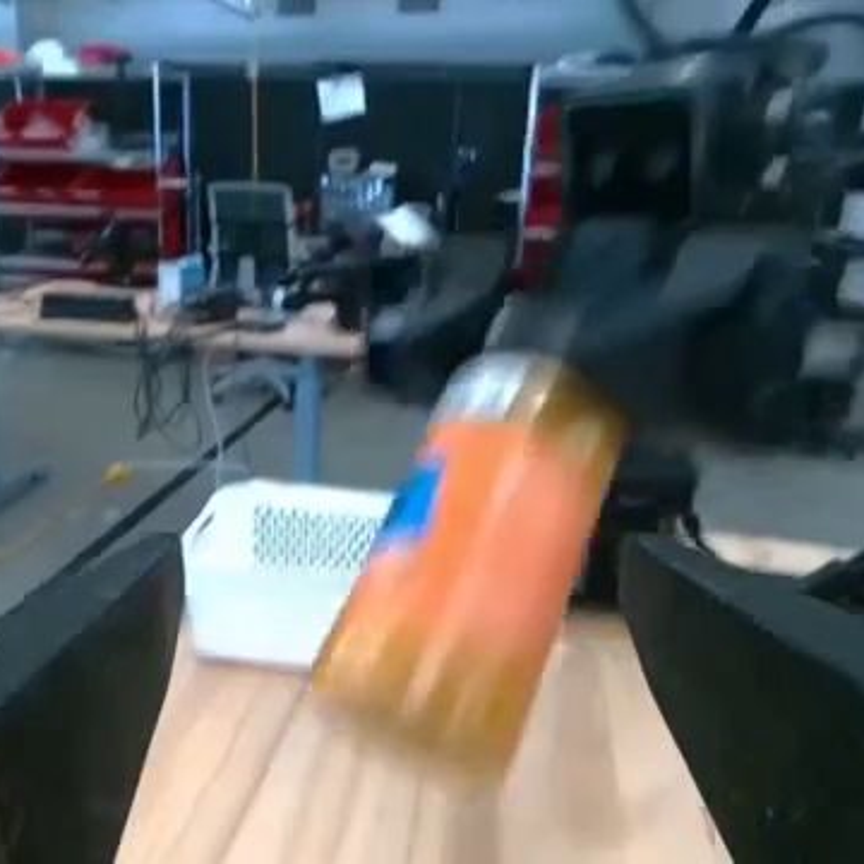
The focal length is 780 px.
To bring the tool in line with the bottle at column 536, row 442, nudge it right.
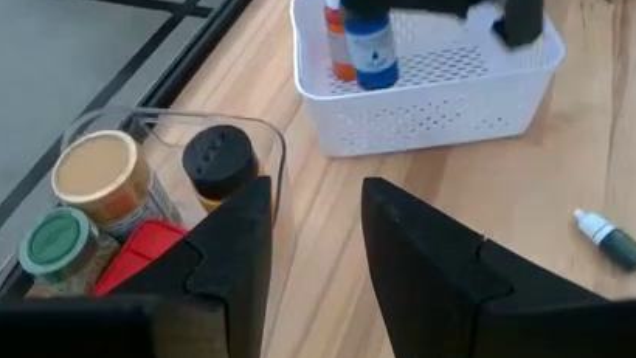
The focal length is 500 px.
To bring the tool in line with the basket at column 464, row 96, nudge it right.
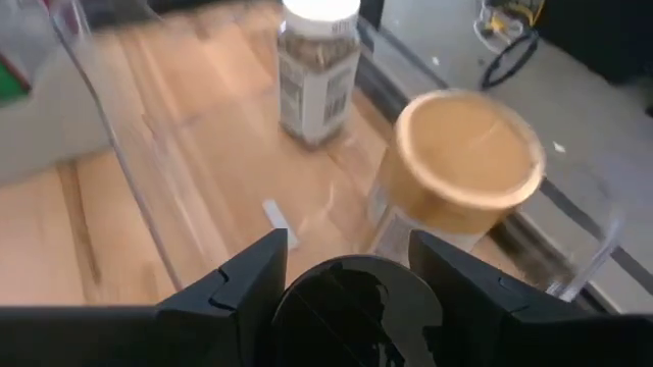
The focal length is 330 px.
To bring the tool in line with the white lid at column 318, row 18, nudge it left.
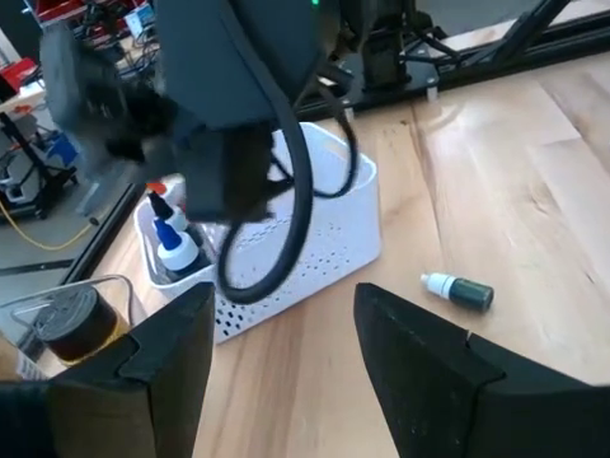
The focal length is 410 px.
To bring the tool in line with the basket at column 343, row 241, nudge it right.
